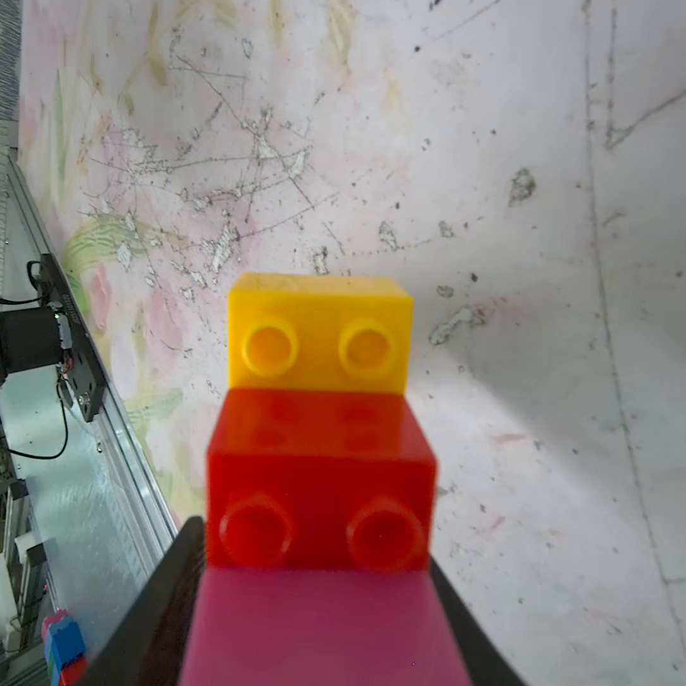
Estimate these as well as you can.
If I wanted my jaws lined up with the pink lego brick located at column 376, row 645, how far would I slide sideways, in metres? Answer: 0.01 metres right
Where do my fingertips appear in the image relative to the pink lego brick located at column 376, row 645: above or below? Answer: above
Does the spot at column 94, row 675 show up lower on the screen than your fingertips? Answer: yes
